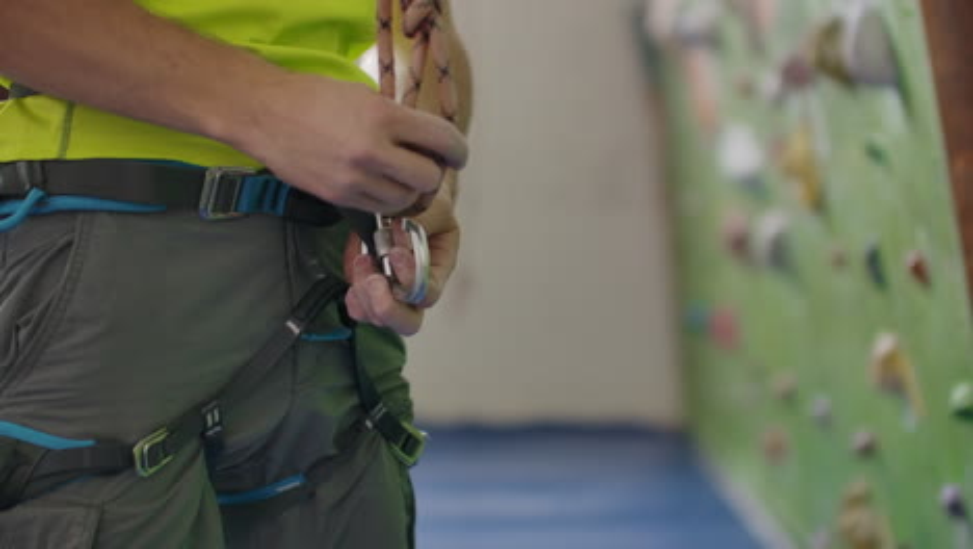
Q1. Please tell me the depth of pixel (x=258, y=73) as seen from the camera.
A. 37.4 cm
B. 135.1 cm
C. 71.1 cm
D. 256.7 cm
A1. B.

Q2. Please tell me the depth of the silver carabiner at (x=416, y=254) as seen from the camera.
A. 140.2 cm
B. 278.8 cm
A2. A.

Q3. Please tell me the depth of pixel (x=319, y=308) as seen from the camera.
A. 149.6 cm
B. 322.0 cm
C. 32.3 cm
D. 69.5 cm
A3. A.

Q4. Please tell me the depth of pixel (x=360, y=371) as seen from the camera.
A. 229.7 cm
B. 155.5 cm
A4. B.

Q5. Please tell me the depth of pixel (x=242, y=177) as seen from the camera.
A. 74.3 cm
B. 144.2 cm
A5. B.

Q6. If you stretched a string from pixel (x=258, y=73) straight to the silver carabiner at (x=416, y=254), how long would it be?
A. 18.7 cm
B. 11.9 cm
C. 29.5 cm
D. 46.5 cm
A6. A.

